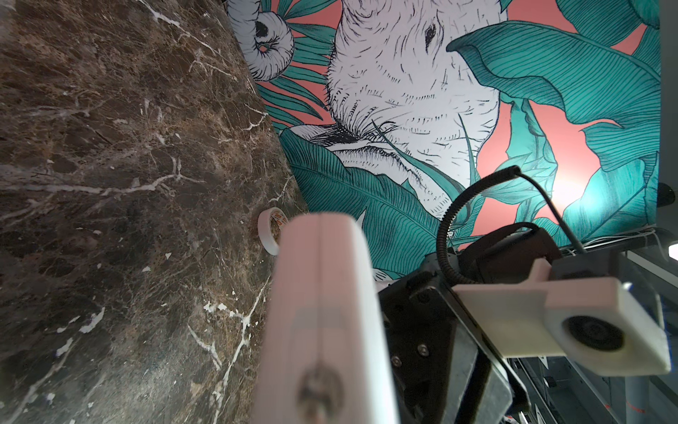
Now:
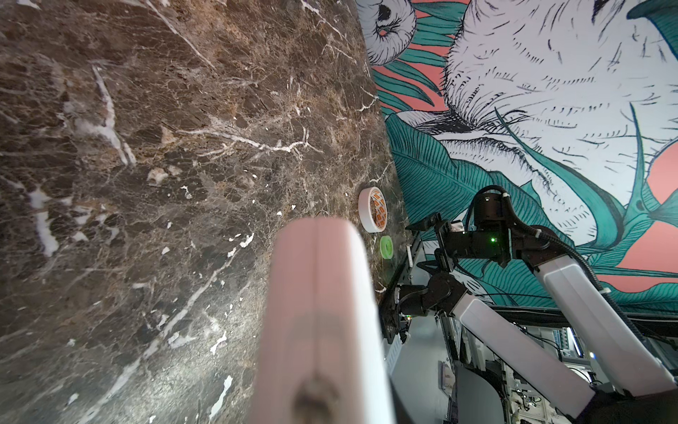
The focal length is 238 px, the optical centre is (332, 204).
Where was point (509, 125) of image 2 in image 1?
[384, 134]
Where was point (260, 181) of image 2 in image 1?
[107, 236]
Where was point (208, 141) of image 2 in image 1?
[1, 201]
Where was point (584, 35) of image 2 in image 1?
[423, 62]
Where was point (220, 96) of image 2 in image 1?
[16, 134]
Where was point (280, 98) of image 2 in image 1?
[130, 126]
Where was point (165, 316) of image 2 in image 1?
out of view
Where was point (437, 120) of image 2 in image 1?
[327, 133]
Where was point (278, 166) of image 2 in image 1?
[137, 212]
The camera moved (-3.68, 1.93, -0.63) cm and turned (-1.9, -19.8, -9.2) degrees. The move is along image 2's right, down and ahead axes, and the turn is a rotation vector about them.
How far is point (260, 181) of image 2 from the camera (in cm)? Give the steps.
In image 1: (107, 236)
Lens distortion: small
With the camera's turn undone = (107, 236) rotated by (1.9, 19.8, 9.2) degrees = (227, 199)
Parallax in x = 227 − 260 = -33 px
Pixels from centre = 227 − 332 = -105 px
Depth = (focal length × move right − pixels from centre × move ahead) / parallax = (238 × (-3.68) − (-105) × (-0.63)) / (-33) = (-875.84 − 66.15) / (-33) = -941.99 / (-33) = 28.5 cm
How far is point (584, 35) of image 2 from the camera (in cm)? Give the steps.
In image 1: (423, 62)
Lens distortion: small, but non-square pixels can throw off triangulation
Estimated depth ≈ 50.5 cm
